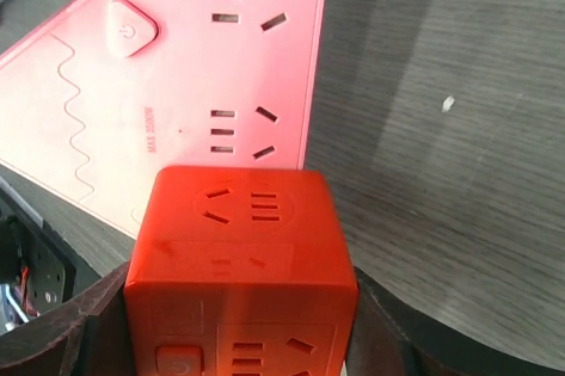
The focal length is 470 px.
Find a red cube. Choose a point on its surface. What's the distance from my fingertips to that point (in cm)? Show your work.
Where the fingertips would meet: pixel (245, 278), depth: about 14.9 cm
Red cube: pixel (252, 223), depth: about 13.1 cm
Ahead = object depth - fingertip depth = 13.1 - 14.9 = -1.8 cm
Right of the fingertips: about 0.2 cm
Down from the fingertips: about -1.7 cm
Total distance = sqrt(ahead^2 + right^2 + down^2) = sqrt((-1.8)^2 + 0.2^2 + (-1.7)^2) = 2.5 cm
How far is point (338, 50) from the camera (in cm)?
19.9
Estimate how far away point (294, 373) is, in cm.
12.7
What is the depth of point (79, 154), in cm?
15.5
